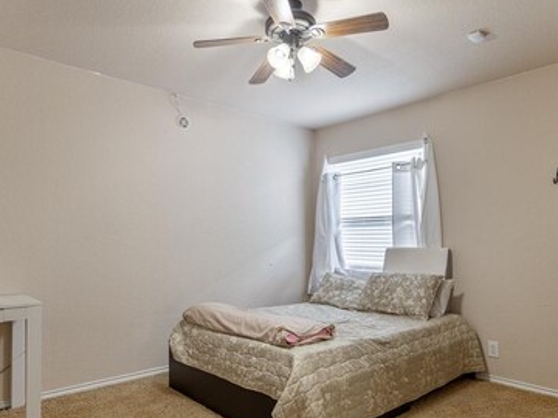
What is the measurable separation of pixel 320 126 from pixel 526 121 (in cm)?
215

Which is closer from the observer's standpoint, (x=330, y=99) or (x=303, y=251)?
(x=330, y=99)

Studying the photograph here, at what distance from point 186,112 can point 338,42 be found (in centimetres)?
160

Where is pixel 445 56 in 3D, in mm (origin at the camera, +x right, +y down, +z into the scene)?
(1196, -1081, 3117)

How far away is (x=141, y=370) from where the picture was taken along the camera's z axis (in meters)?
3.44

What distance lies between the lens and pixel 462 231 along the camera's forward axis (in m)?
3.70

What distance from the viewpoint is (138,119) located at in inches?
142

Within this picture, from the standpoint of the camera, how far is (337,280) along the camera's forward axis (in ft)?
13.6

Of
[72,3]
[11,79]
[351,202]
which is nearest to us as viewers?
[72,3]

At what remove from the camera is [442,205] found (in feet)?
12.7

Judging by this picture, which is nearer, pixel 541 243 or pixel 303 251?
pixel 541 243

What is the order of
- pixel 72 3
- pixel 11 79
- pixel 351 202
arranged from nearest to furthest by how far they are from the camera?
pixel 72 3, pixel 11 79, pixel 351 202

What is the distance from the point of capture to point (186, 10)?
252 centimetres

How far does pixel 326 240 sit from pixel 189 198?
5.41 ft

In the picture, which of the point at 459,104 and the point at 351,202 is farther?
the point at 351,202

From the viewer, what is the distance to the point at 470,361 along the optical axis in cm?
333

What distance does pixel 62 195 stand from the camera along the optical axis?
10.4ft

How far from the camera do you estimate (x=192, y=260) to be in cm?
386

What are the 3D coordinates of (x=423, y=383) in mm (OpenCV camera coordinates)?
(1006, 1218, 2824)

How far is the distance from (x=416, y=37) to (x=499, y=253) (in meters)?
1.84

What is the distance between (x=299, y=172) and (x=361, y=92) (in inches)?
52.4

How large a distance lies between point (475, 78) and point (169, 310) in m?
3.23

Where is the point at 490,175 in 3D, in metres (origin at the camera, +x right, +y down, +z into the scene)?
(1.77, -0.26, 3.56)
